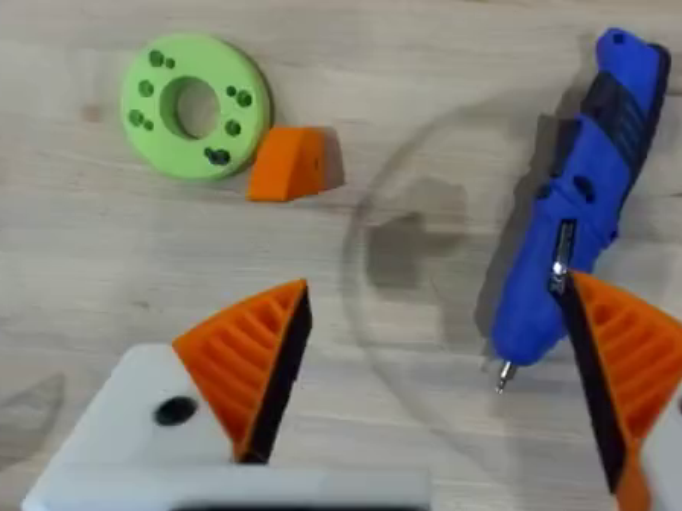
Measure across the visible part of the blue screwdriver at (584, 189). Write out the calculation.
Real size: about 20.1 cm
Edge pixels: (519, 365), (640, 40)
Apparent size = sqrt((640 - 519)^2 + (365 - 40)^2) = 347 px
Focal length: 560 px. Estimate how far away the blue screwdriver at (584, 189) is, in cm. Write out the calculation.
Distance = focal length * real size / apparent size = 560 * 20.1 / 347 = 32.4 cm
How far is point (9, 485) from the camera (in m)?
0.42
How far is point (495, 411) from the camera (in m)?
0.39
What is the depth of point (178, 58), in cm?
33.8
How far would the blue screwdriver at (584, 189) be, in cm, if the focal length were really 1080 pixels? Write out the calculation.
Distance = focal length * real size / apparent size = 1080 * 20.1 / 347 = 62.6 cm
